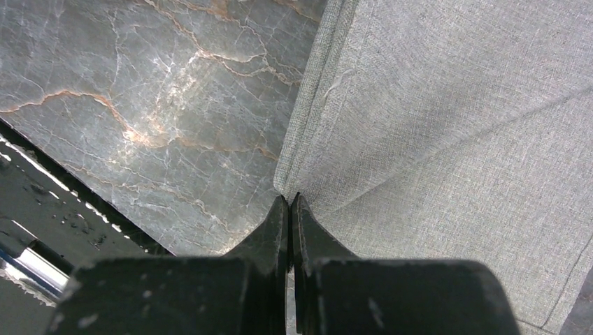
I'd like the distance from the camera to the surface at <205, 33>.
0.177 m
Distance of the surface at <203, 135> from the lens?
0.187 m
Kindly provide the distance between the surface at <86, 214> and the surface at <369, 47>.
0.201 m
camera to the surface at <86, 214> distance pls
0.189 m
